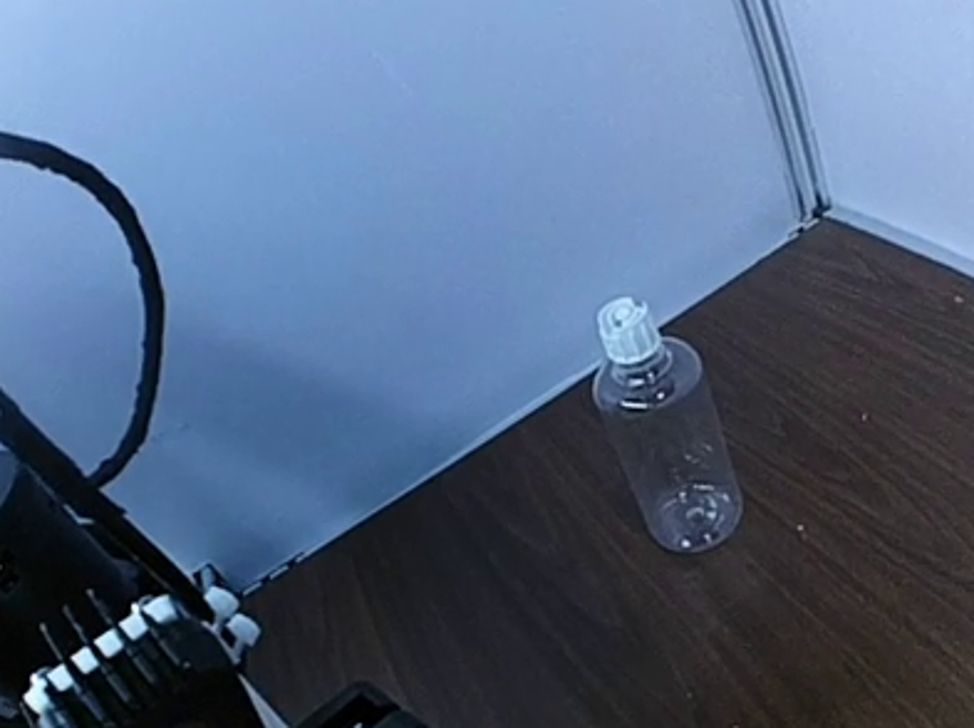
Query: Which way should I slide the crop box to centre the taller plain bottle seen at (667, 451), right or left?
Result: right
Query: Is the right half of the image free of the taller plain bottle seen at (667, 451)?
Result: no
